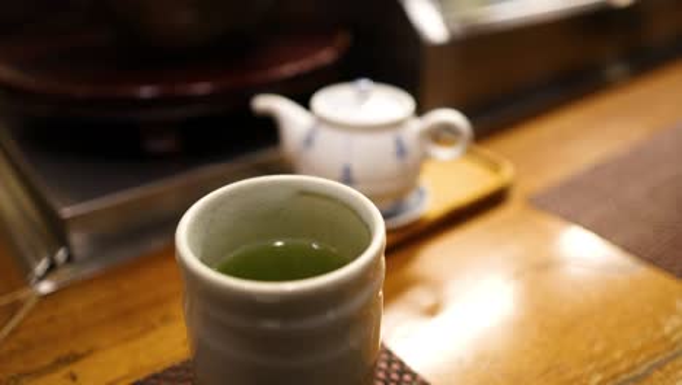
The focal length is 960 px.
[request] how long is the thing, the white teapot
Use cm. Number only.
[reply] 14.4
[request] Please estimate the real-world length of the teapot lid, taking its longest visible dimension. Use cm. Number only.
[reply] 6.8
